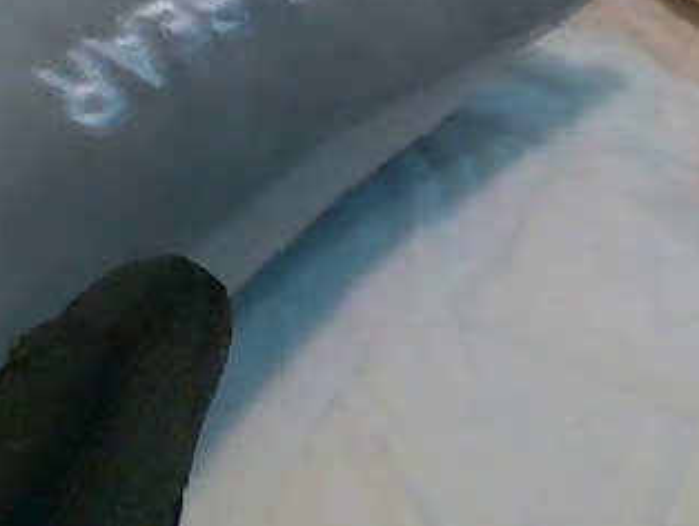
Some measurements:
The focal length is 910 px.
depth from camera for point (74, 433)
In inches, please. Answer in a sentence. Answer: I'd say 2.7 inches.
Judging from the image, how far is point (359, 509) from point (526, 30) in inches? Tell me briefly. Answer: Just about 7.1 inches.
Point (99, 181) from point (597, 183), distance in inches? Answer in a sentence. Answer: I'd say 7.8 inches.
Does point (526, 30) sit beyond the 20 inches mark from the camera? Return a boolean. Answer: False
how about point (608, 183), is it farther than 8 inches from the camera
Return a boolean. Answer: True
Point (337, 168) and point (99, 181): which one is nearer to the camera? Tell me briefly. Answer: Should be point (99, 181).
